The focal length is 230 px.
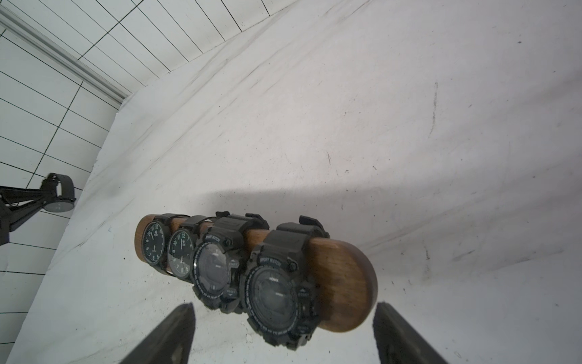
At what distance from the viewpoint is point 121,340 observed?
1.041 ft

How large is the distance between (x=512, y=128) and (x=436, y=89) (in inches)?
2.89

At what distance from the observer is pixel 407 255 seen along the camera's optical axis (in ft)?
0.65

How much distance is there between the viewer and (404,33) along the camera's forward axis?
290 mm

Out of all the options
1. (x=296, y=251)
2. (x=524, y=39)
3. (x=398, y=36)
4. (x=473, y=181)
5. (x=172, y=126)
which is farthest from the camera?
(x=172, y=126)

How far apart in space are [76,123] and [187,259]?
2.477ft

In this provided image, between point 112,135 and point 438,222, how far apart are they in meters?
0.82

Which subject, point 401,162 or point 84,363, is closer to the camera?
point 401,162

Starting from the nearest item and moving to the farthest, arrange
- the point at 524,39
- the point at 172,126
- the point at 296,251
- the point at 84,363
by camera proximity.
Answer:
the point at 296,251, the point at 524,39, the point at 84,363, the point at 172,126

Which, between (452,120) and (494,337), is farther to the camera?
(452,120)

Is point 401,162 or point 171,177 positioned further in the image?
point 171,177

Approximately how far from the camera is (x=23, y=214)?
0.35 metres

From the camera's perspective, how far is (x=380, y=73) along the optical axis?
0.28 m

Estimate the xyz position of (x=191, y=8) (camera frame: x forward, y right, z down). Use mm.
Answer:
(492, -215, -349)

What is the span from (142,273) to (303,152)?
31.2 cm

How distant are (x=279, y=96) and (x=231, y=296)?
284mm

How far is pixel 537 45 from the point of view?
0.21m

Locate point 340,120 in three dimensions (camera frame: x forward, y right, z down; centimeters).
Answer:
(28.4, 6.1, -7.1)

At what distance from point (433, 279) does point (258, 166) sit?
0.23 metres

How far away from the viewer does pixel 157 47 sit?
0.58m

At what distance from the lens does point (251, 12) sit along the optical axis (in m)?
0.49

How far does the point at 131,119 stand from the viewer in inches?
24.69

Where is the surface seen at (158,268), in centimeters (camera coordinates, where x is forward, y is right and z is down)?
(22.3, -13.4, 8.1)
